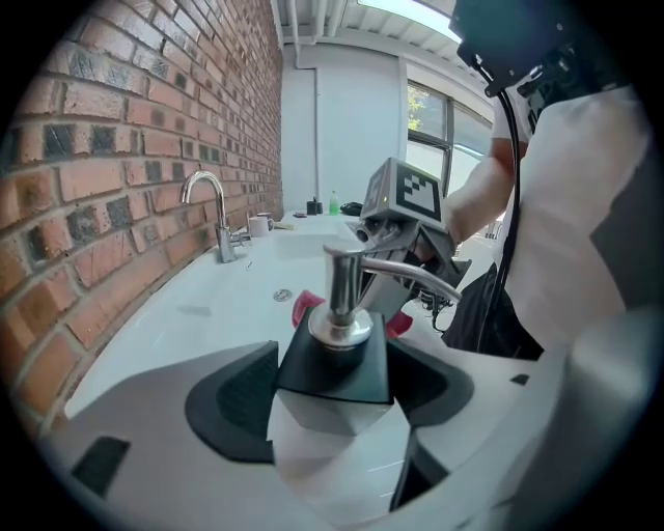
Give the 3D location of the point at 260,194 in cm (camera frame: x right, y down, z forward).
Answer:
(-49.6, -46.5, 97.0)

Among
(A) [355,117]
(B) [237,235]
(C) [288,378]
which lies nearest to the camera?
(C) [288,378]

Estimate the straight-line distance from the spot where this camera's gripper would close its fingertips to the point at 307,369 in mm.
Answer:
38

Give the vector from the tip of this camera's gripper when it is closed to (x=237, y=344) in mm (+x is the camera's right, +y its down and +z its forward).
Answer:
(-168, 85, 110)

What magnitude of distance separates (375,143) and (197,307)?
2.15m

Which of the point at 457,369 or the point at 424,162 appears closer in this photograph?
the point at 457,369

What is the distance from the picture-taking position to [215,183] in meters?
0.34

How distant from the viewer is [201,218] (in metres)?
0.39

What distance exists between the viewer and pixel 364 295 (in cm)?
15.0

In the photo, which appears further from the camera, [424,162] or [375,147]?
[424,162]

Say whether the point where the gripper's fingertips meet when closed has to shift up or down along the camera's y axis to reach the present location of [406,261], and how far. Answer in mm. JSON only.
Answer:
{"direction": "up", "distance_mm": 54}

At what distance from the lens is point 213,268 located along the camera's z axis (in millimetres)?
394

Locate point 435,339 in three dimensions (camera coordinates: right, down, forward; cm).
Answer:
(15.9, 12.1, 20.5)

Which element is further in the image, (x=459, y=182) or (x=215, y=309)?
(x=459, y=182)

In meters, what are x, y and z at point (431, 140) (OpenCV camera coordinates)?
(1.567, -1.958, 1.895)

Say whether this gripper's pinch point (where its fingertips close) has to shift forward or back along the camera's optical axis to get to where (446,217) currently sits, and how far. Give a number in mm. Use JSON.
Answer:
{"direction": "forward", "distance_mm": 56}

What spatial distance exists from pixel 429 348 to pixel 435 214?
116mm

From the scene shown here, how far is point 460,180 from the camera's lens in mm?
2244

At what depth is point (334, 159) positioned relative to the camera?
1.62 metres

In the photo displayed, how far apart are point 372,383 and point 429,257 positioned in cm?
12.8

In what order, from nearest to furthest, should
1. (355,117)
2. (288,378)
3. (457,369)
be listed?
(457,369) < (288,378) < (355,117)

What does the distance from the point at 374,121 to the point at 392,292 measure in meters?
2.18

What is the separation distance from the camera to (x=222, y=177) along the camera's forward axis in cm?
48.6

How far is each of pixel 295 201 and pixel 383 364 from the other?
1953mm

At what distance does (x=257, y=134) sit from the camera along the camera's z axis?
778 mm

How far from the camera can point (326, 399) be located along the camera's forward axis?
0.223ft

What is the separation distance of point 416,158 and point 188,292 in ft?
9.59
